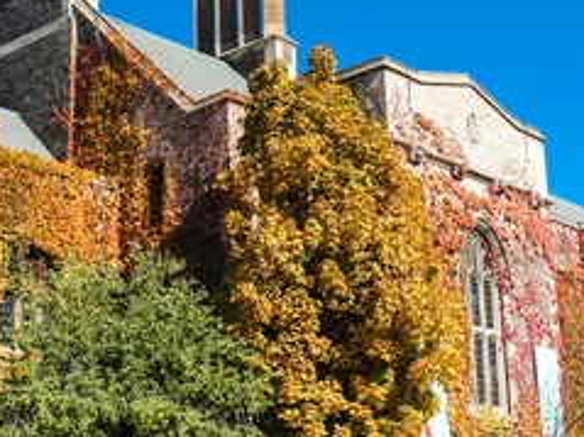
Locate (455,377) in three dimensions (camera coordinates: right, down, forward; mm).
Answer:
(3031, 2945, 22801)

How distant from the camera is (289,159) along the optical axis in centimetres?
2244

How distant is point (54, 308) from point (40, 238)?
379cm

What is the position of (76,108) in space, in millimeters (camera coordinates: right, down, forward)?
(-4824, -2473, 28809)

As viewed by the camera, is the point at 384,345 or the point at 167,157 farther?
the point at 167,157

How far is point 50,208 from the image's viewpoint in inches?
970

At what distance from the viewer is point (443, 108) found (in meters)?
27.1

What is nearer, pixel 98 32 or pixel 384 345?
pixel 384 345

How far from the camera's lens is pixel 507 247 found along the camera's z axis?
27.9 m

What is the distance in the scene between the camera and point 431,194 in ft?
85.1

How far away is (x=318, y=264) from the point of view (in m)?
22.2

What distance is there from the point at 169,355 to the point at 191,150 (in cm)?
690

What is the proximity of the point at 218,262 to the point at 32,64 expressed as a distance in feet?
27.6

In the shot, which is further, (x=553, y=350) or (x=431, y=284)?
(x=553, y=350)

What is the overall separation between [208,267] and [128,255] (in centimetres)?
210

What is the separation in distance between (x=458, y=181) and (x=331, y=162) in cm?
519

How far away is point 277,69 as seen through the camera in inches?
934

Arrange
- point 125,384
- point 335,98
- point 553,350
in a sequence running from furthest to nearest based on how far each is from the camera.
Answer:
point 553,350
point 335,98
point 125,384

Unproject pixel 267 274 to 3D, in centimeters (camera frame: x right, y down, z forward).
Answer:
(-42, 99, 2201)

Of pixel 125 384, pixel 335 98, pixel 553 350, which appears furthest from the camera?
pixel 553 350

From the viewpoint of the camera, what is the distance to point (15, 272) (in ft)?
77.3

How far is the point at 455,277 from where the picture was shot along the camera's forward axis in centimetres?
2604

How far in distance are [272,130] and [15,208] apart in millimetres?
5044
